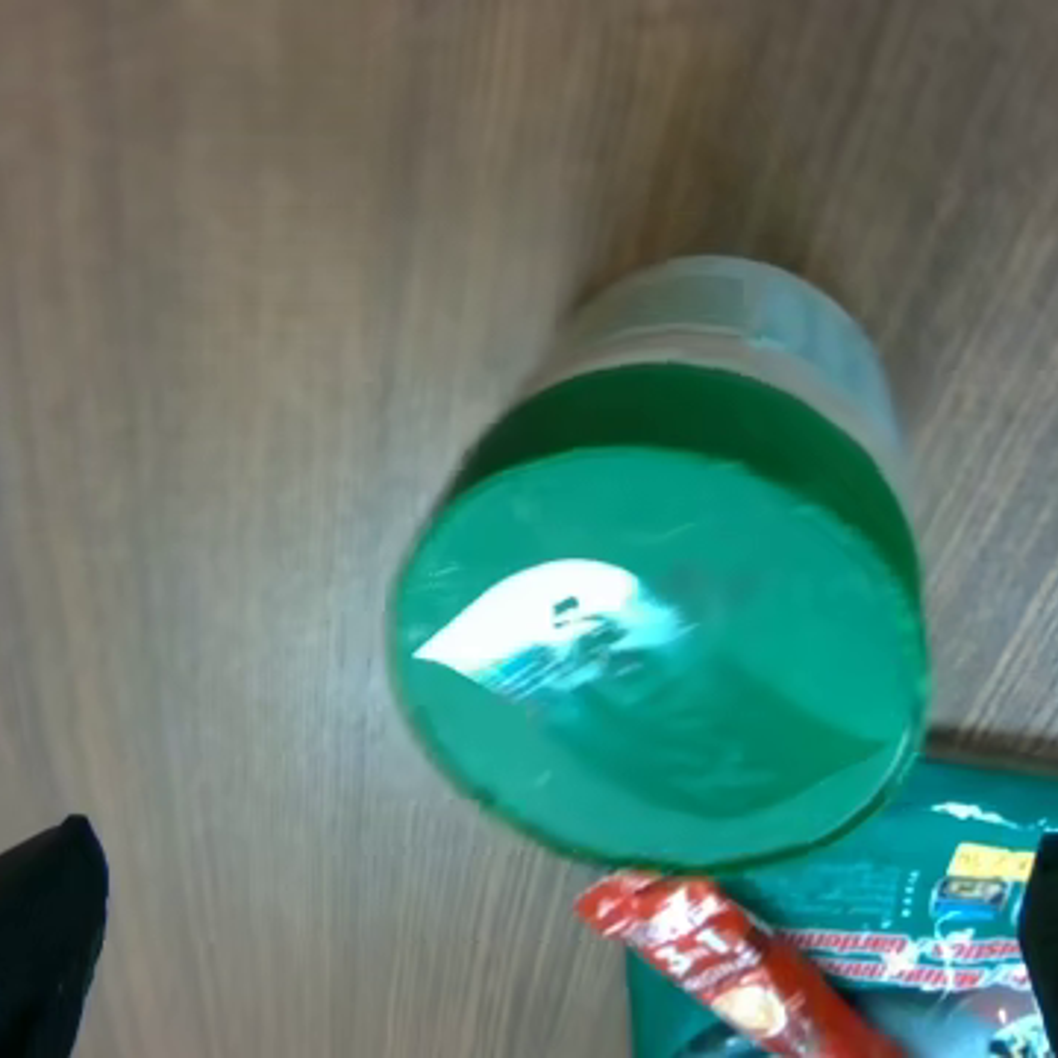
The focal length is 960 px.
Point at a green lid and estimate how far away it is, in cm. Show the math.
Pixel: (662, 642)
Opposite edges: (392, 617), (918, 617)
Size in the image = 918 - 392 = 526 px
Real size ≈ 6.0 cm
Depth = focal length · real size / size in the image = 960 · 6.0 / 526 = 11.0 cm
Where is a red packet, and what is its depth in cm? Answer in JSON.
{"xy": [733, 965], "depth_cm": 22.4}
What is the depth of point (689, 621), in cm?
10.6
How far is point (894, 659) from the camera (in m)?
0.10
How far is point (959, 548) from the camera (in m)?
0.19
